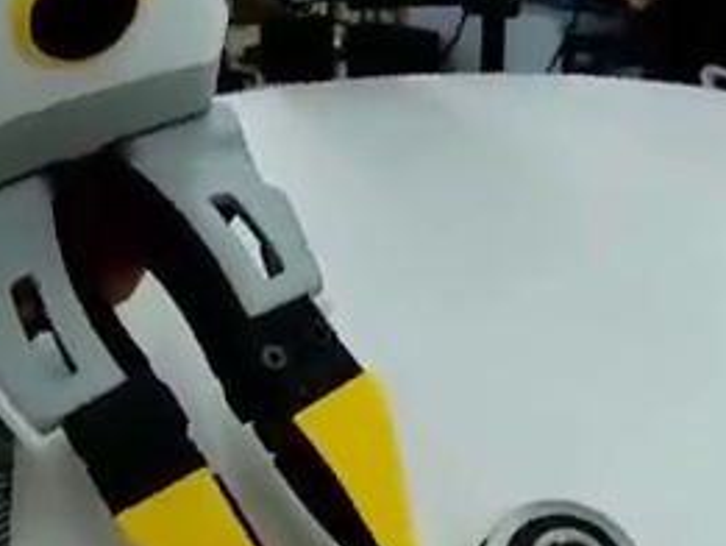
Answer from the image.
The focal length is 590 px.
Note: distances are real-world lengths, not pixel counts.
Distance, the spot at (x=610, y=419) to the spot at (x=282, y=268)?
12.8 cm or so.
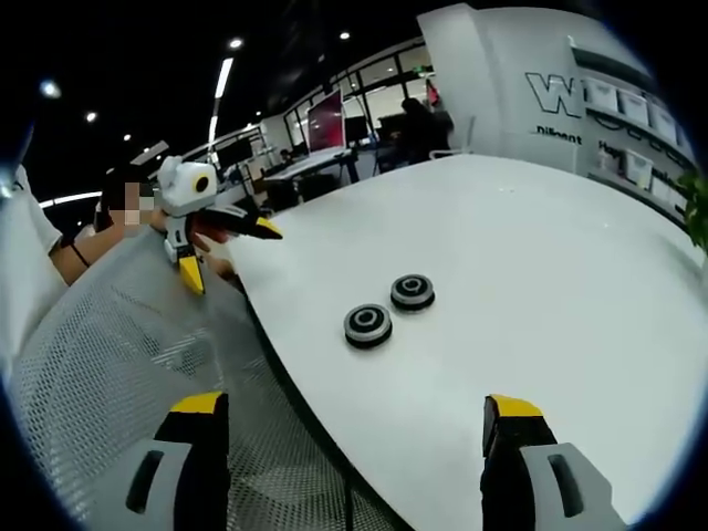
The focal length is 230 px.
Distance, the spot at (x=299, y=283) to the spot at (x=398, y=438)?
23.2 cm or so.
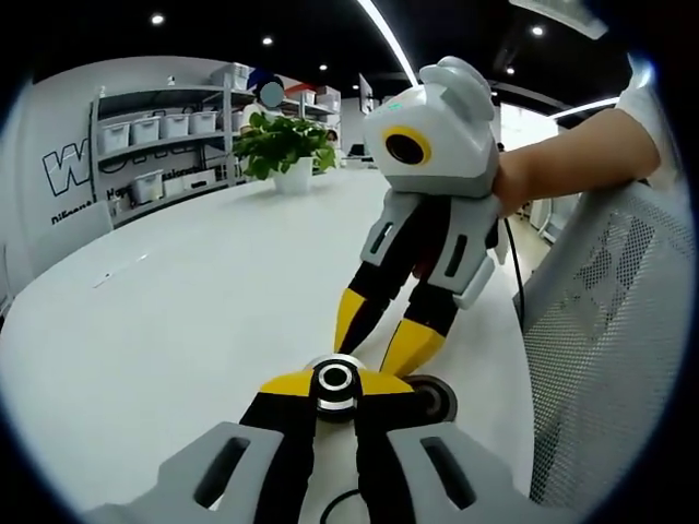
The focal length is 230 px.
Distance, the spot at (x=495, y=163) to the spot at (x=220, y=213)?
64.2 cm or so.
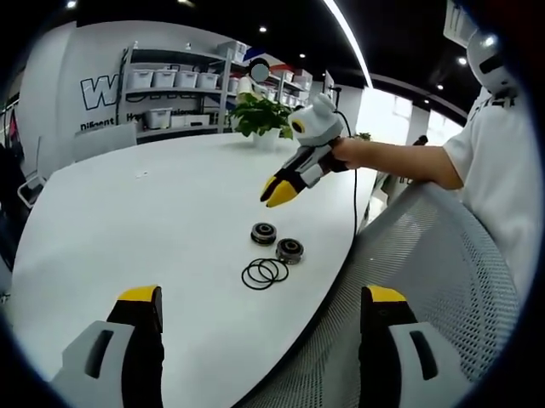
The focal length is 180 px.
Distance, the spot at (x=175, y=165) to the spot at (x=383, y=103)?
603.4 cm or so.
